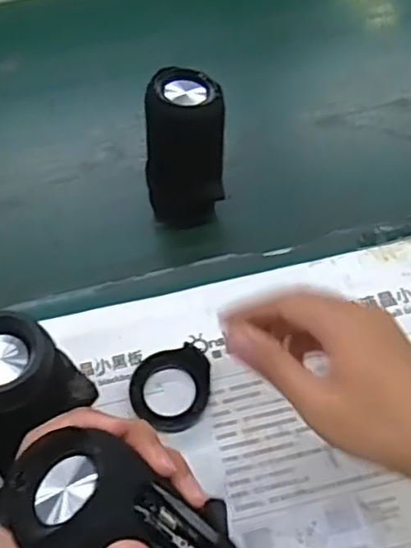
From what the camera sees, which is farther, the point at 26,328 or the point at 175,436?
the point at 175,436

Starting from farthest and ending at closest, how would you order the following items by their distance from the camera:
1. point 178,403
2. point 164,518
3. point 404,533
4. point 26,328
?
point 178,403 > point 404,533 > point 26,328 > point 164,518

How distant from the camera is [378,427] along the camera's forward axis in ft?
1.119

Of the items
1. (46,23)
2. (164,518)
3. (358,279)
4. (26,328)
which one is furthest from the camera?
(46,23)

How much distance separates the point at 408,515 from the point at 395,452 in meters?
0.124

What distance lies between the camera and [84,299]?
0.531 m

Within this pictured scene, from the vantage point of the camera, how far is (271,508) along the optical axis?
1.446 feet

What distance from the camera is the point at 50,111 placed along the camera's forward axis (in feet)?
3.142

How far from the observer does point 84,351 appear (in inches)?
19.93

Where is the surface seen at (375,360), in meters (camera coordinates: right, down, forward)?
(0.094, 0.047, 0.349)

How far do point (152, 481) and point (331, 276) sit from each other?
0.282m

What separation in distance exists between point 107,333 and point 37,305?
0.066 metres

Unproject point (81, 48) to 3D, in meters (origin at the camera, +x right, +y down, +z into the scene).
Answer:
(-0.201, -0.366, 0.941)

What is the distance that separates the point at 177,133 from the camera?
0.495 m

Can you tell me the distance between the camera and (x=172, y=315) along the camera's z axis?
521 millimetres

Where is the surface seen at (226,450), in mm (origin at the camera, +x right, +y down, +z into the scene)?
(15, 130, 464)

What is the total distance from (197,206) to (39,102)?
51.0 centimetres

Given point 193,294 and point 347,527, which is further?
point 193,294

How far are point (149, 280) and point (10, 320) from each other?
194mm

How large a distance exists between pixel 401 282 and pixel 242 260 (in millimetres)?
136

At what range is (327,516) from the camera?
438 mm

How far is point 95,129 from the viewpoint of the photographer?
99.2cm

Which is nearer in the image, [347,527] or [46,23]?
[347,527]
